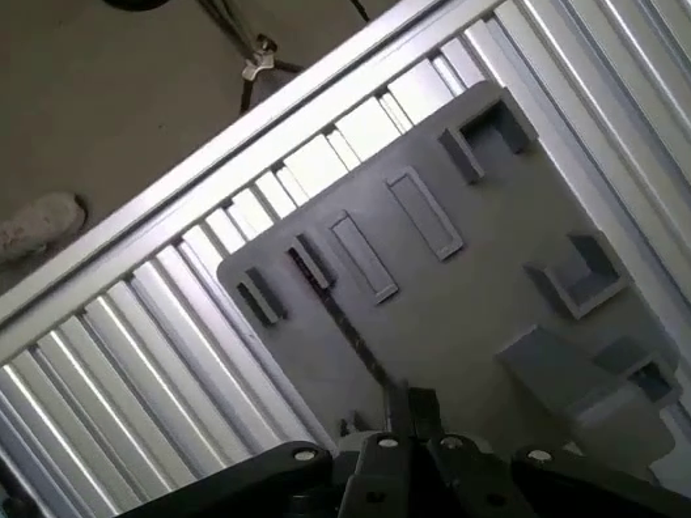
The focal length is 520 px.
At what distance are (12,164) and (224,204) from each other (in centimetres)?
105.5

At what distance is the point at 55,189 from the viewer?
114.0cm

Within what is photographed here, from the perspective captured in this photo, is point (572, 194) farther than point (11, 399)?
No

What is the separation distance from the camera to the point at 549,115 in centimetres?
31.1

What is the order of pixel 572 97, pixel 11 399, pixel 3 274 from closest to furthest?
pixel 572 97 < pixel 11 399 < pixel 3 274

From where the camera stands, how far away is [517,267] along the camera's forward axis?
31.0 cm

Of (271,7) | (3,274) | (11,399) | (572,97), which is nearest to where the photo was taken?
(572,97)

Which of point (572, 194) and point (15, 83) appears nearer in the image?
point (572, 194)

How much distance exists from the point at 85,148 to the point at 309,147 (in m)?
0.98

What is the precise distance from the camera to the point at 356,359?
31.9 centimetres

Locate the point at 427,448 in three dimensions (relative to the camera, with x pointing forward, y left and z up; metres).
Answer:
(0.123, -0.020, -0.046)

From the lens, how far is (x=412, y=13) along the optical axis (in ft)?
1.02

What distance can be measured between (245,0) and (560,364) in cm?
106.8

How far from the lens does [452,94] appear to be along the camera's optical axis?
12.40 inches

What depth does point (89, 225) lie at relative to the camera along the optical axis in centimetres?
113.8

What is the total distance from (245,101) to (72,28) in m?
0.56

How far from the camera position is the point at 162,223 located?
1.090ft

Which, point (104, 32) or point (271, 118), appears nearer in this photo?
point (271, 118)

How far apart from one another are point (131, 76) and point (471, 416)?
1067mm

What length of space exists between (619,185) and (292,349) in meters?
0.23

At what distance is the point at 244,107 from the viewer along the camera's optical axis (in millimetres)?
849

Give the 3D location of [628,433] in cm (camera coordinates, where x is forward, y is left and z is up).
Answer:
(17.7, -10.0, -6.2)

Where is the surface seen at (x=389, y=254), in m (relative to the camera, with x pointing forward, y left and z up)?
(0.314, -0.027, 0.003)
